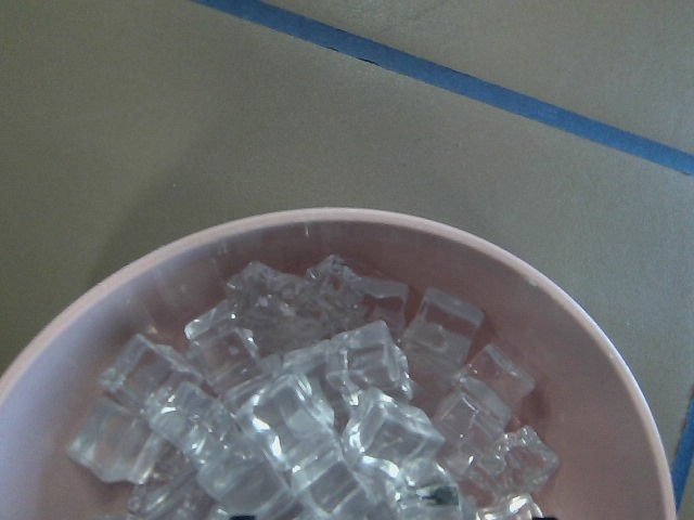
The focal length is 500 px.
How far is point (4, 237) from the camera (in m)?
0.214
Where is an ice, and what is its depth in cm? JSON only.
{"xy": [114, 443], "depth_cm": 17.2}
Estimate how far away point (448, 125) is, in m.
0.238
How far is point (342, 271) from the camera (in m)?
0.181
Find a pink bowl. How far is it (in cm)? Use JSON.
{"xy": [589, 411], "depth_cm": 16.4}
